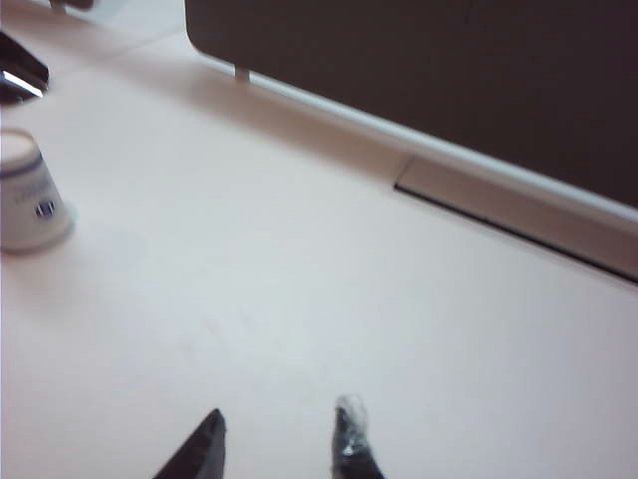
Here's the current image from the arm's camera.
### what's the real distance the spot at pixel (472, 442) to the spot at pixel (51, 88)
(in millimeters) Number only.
678

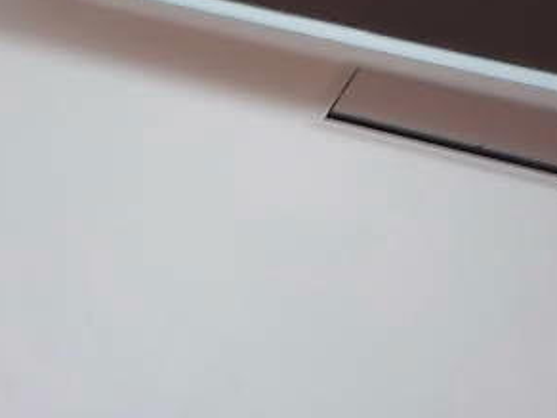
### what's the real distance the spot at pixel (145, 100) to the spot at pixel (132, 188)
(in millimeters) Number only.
117

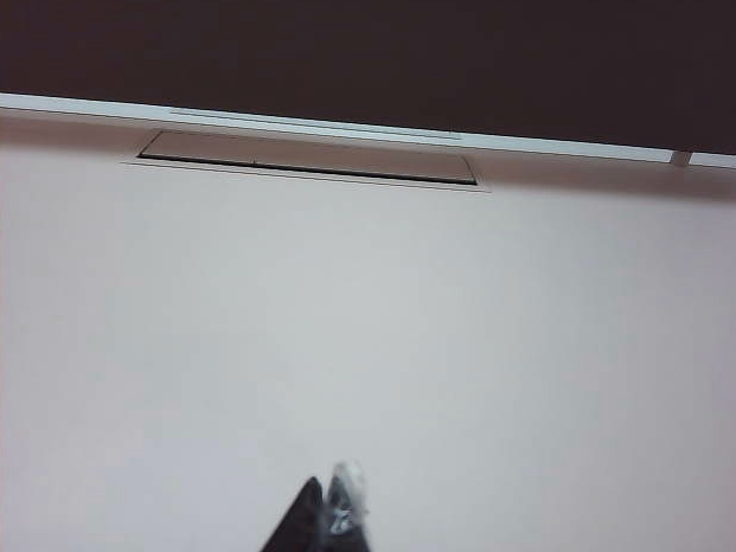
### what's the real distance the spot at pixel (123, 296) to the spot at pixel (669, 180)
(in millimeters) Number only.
635

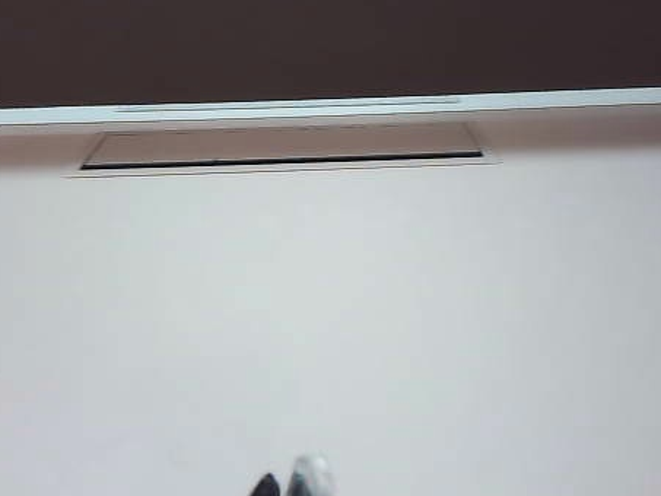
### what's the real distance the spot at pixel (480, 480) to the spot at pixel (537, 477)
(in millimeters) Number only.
25

